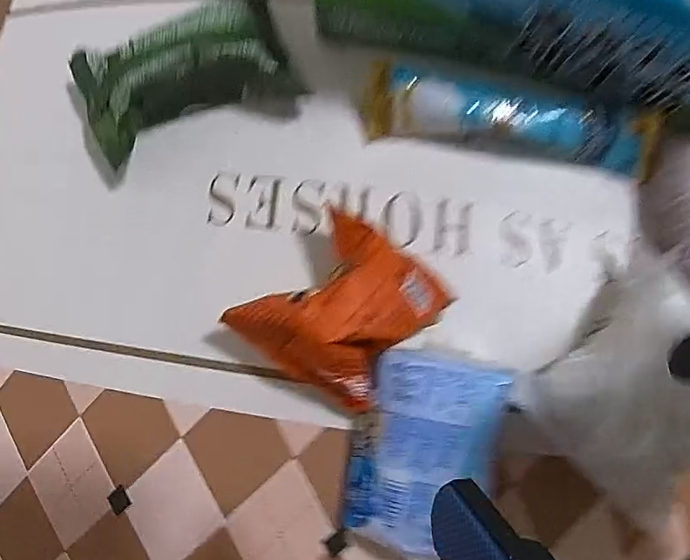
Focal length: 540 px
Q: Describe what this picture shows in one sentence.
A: Several colourful packets, including orange, green and blue ones, lie on and around a white surface with printed lettering, above a floor with a brown and pale diamond pattern.
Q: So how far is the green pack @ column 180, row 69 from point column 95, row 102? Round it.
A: Around 0.05 m.
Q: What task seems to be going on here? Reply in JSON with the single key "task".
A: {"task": "picking up or sorting packaged items"}
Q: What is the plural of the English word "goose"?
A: Geese
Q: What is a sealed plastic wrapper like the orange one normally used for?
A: Holding and protecting its contents
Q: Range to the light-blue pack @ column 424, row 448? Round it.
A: Around 0.23 m.
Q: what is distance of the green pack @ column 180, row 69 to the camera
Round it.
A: Around 0.25 m.
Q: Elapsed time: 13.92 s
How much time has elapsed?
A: 13.92 s
